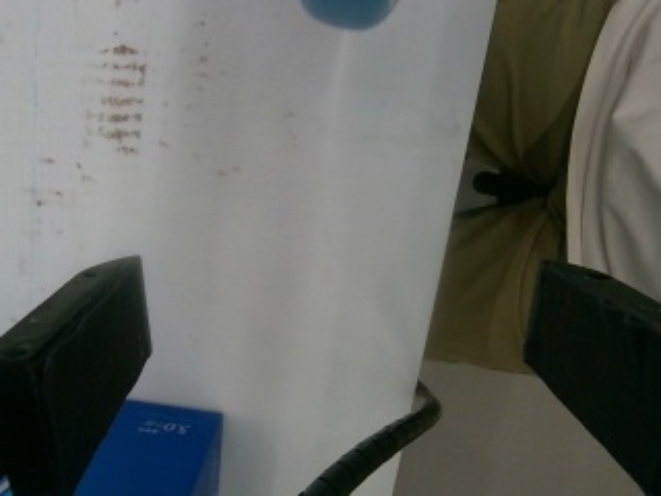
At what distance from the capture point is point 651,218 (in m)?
0.369

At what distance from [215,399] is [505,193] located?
0.385 m

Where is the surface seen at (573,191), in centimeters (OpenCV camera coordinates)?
(21.0, -5.0, 40.8)

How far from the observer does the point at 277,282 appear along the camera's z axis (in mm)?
324

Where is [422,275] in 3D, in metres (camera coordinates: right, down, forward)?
(0.064, 0.020, 0.326)

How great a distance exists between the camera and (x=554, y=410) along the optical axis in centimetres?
106.1

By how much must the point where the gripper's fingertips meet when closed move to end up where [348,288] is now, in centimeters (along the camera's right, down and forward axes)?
(1.2, 2.1, 21.2)

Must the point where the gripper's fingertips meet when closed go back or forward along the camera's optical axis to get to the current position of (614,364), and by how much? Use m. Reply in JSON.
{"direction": "back", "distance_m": 0.036}

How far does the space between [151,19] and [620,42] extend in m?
0.360

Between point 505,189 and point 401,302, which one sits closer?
point 401,302

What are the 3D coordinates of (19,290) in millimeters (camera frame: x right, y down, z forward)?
(-237, 32, 321)

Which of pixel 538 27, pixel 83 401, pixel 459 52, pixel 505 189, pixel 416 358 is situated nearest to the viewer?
pixel 83 401

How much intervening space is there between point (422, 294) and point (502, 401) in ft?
2.809

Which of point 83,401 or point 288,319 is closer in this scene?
point 83,401

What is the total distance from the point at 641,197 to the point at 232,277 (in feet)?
1.065

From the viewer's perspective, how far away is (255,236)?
31.8cm

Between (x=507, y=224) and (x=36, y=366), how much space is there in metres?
0.463

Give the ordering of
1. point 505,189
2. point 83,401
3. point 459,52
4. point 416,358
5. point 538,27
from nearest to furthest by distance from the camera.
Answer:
point 83,401, point 459,52, point 416,358, point 538,27, point 505,189

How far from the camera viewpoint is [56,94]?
0.298 metres

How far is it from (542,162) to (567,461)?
925 millimetres

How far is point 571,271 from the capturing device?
9.1 cm

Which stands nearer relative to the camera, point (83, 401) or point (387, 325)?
point (83, 401)

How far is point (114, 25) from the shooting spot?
0.957 feet

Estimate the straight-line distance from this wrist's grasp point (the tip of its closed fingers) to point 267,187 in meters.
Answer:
0.210

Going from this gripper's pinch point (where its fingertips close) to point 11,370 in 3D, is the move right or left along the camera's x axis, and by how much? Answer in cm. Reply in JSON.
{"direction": "left", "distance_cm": 4.3}

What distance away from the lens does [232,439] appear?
13.52 inches

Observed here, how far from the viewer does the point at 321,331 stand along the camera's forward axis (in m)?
0.331
